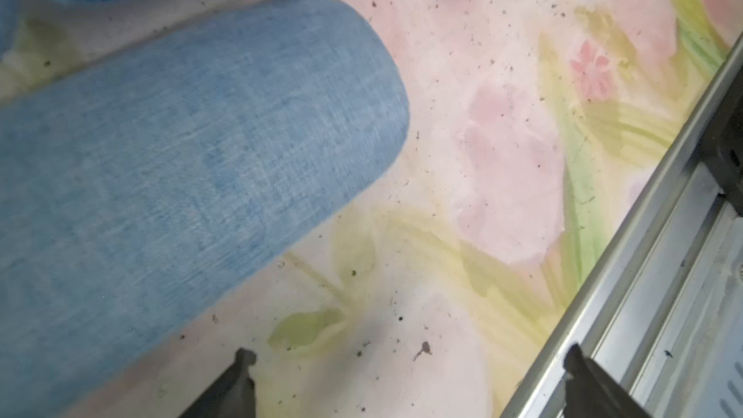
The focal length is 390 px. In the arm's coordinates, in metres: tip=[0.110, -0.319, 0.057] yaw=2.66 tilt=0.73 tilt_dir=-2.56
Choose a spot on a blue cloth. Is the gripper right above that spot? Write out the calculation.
Blue cloth: at (63, 229)
Where the gripper would land: (359, 334)
Error right in the picture ~ -0.077 m
Error up in the picture ~ 0.035 m
Picture right, in the arm's axes = (cos(yaw), sin(yaw)) = (cos(2.66), sin(2.66)) = (-0.886, 0.463)
Picture up, in the arm's axes = (-sin(yaw), cos(yaw)) = (-0.463, -0.886)
Move = error right * picture right + error up * picture up = -0.077 * (-0.886, 0.463) + 0.035 * (-0.463, -0.886) = (0.052, -0.067) m
Target = tip + move = (0.110, -0.319) + (0.052, -0.067) = (0.162, -0.386) m
Length of the move = sqrt(0.052**2 + (-0.067)**2) = 0.085 m
Lined up (within 0.02 m)? 0.085 >= 0.02, so no
